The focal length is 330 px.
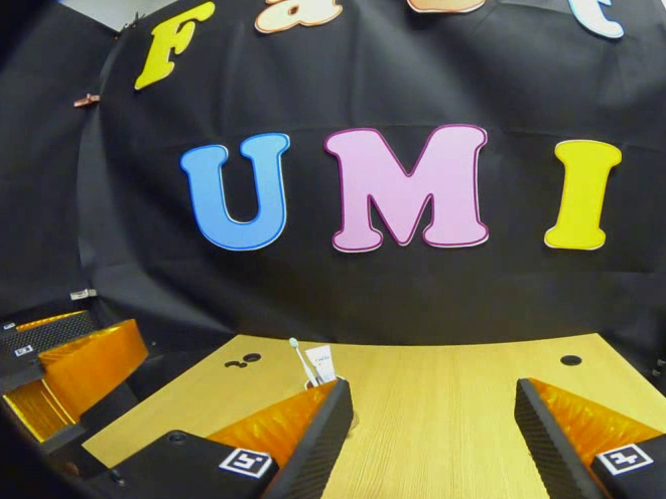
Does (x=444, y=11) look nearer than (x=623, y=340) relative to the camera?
Yes

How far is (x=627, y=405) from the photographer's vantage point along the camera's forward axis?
1.089 feet

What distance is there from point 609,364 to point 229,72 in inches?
49.01

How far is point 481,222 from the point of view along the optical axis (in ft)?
2.094

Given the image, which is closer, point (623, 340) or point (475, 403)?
point (475, 403)

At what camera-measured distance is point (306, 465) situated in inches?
3.33

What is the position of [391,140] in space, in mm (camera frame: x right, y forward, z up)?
(114, 645, 263)

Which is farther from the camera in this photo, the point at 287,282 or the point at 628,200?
the point at 287,282

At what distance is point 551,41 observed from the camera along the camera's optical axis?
0.450 m

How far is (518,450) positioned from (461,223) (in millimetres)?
523

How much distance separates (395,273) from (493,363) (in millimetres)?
339

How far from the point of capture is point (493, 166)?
0.595 metres

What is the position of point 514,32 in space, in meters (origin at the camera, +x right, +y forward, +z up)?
(0.350, 0.475, 0.551)

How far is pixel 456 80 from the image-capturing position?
563mm

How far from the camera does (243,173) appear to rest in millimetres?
771

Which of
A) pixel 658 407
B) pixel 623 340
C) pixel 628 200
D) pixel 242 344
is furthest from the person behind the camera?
pixel 242 344

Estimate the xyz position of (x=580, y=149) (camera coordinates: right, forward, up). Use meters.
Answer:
(0.513, 0.510, 0.250)

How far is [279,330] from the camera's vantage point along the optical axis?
3.031 feet

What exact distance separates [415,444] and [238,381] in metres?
0.472

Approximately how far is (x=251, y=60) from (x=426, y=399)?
0.981 meters

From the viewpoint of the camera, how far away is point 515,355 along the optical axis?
651 millimetres

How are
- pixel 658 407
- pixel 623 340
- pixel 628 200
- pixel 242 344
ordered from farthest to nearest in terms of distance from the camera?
1. pixel 242 344
2. pixel 623 340
3. pixel 628 200
4. pixel 658 407

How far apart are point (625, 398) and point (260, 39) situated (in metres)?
1.239
